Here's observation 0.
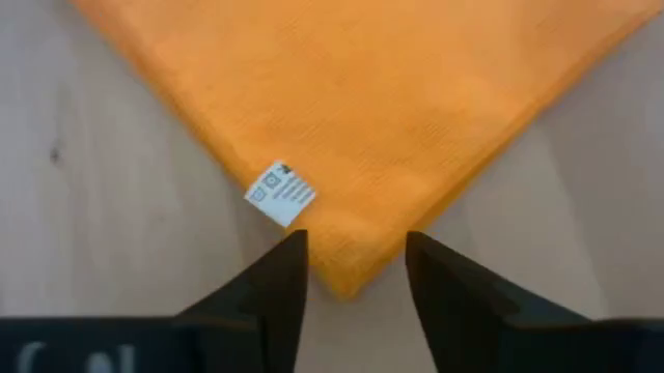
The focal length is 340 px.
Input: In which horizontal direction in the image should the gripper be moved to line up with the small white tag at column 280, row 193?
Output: Left.
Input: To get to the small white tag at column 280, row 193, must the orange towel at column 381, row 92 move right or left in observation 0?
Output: Left.
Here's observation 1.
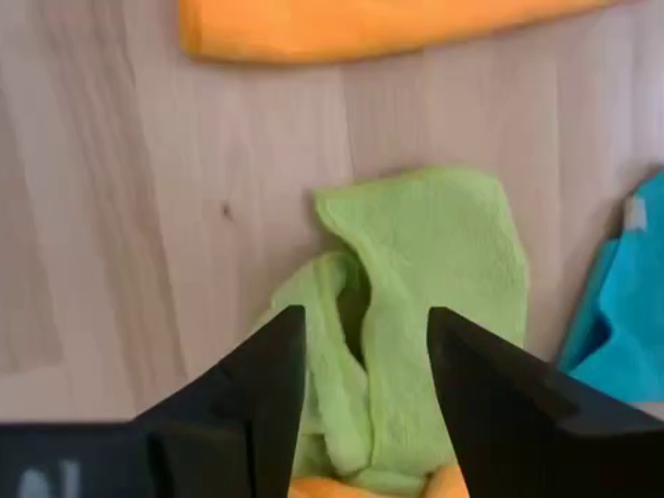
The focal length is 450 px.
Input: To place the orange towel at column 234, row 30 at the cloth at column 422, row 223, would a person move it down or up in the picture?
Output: Down.
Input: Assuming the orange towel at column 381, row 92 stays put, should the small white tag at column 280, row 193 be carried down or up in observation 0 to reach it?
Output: Up.
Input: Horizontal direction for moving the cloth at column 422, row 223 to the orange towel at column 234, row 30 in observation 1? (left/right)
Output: Left.
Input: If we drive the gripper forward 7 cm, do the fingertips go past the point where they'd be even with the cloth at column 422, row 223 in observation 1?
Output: No.
